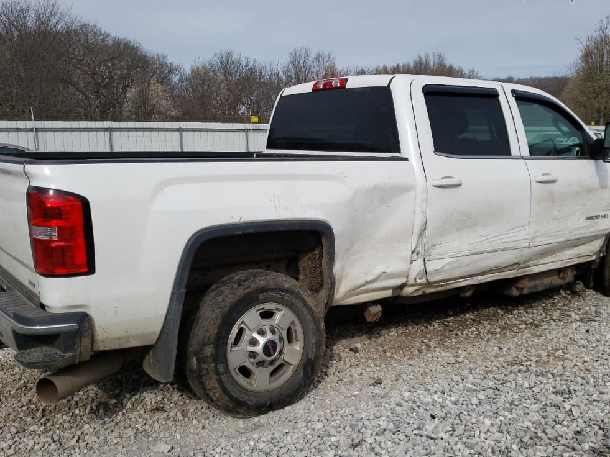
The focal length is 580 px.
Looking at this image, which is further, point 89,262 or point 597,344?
point 597,344

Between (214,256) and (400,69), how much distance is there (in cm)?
3625

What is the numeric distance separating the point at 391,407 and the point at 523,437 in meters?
0.76

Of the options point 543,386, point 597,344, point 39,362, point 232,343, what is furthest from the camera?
point 597,344

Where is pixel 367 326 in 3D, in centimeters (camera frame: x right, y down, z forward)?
(53, 84, 490)

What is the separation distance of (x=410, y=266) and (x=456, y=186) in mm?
644

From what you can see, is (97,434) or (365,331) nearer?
(97,434)

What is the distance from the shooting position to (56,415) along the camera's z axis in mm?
3392

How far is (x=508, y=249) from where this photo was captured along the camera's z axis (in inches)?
174

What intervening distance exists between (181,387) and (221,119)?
3403 centimetres

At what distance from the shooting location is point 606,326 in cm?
487

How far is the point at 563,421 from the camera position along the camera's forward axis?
3274 mm

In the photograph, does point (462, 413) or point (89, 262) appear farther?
point (462, 413)

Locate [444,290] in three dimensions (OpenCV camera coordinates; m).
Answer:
(1.05, 0.47, 4.33)

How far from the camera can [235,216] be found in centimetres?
305

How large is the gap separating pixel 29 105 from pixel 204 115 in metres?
10.6

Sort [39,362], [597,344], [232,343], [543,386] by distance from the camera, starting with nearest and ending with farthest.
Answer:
[39,362] → [232,343] → [543,386] → [597,344]

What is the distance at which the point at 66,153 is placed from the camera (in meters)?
3.81

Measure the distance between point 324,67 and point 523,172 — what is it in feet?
114

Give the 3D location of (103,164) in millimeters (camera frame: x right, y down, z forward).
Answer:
(-941, -300, 2711)

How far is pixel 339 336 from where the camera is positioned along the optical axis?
466 cm

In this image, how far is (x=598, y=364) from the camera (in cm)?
408

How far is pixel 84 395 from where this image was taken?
3660 mm
